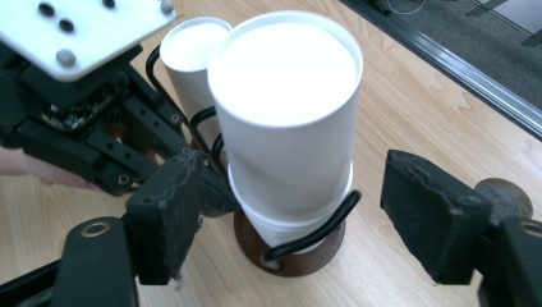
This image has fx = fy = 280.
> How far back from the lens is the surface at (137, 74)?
6.9 inches.
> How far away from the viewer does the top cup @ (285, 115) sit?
3.7 inches.
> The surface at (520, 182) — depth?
10.8 inches.
